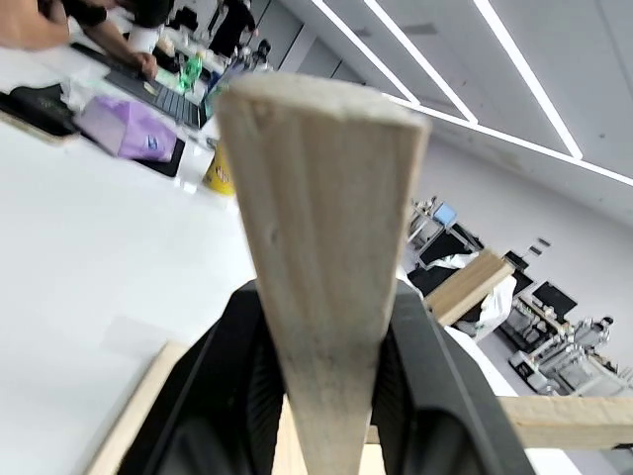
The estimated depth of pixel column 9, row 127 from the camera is 374mm.
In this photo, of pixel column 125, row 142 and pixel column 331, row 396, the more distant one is pixel column 125, row 142.
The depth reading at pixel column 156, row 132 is 519mm.
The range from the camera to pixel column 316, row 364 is 65mm.
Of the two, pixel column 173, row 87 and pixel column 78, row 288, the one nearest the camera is pixel column 78, row 288.
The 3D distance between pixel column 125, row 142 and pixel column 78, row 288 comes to 308mm.
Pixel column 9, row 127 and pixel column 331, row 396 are 541mm apart.
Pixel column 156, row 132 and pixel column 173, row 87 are 720mm apart.
